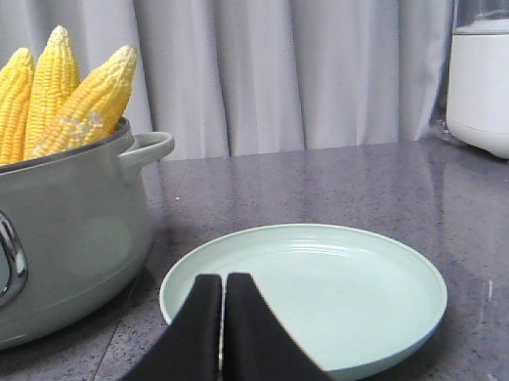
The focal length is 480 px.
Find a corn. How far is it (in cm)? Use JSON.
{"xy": [88, 101], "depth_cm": 39.6}
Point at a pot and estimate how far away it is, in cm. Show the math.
Pixel: (58, 251)
Endpoints: (17, 163), (65, 326)
Apparent span = √((65 - 17)² + (326 - 163)²) = 170 px
Real span ≈ 12.0 cm
Distance from the camera = focal length · real span / apparent span = 480 · 12.0 / 170 = 33.9 cm
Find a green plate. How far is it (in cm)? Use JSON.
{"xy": [333, 281], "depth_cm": 38.1}
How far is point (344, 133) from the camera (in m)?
0.818
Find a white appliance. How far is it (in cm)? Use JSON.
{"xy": [498, 76], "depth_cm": 60.9}
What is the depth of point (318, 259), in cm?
41.3
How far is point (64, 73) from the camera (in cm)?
45.5
